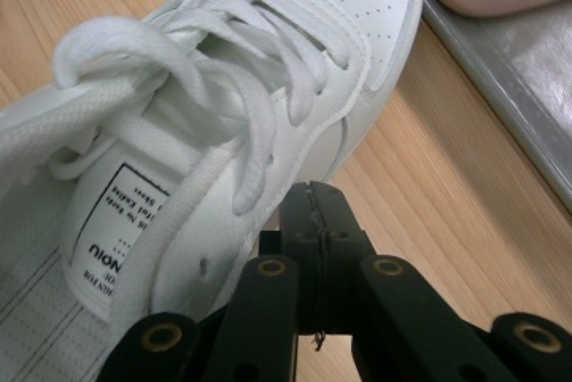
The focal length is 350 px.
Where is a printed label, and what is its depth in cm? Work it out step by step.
Pixel: (131, 201)
Endpoints: (84, 283), (144, 176)
Apparent size = sqrt((144 - 84)^2 + (283 - 176)^2) = 123 px
Real size ≈ 3.8 cm
Distance from the camera = focal length * real size / apparent size = 350 * 3.8 / 123 = 10.8 cm
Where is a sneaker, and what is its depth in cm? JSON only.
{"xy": [213, 102], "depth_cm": 9.3}
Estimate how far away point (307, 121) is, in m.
0.115
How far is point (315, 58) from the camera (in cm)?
11.7
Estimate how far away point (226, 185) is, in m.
0.092
